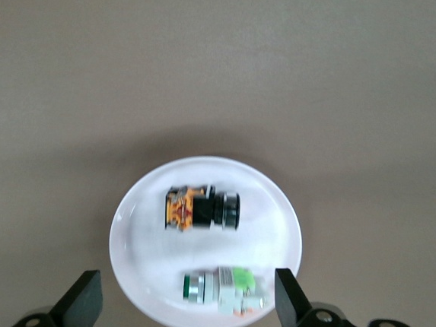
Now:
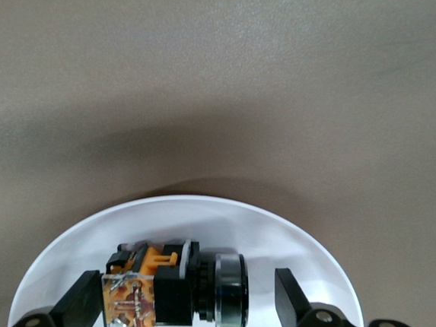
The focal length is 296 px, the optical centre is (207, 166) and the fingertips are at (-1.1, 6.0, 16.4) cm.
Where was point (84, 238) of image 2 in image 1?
[152, 183]
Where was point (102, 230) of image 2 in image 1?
[162, 178]
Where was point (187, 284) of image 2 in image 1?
[209, 201]
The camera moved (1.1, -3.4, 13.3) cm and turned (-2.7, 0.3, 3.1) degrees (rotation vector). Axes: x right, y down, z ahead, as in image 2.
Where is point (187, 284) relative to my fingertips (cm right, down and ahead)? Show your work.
In image 1: (209, 201)
Lens distortion: small
Without the rotation = (209, 201) rotated by (2.7, -0.3, -3.1) degrees = (209, 187)
Shift in y = 187 − 284 = -97 px
Pixels from centre = 187 − 166 = 21 px
Depth = (focal length × move down − pixels from centre × move ahead) / shift = (296 × (-3.4) − 21 × 13.3) / (-97) = (-1006.4 − 279.3) / (-97) = -1285.7 / (-97) = 13.3 cm
Right of the camera = (x − centre x) × depth / focal length = (187 − 207) × 13.3 / 296 = -0.9 cm
Down from the camera = (y − centre y) × depth / focal length = (284 − 166) × 13.3 / 296 = 5.3 cm
From the fingertips = (right, down, depth) − fingertips = (-0.9, 5.3, 13.3) − (-1.1, 6.0, 16.4) = (0.2, -0.7, -3.1) cm
If I closed now, would that point be between the fingertips? maybe
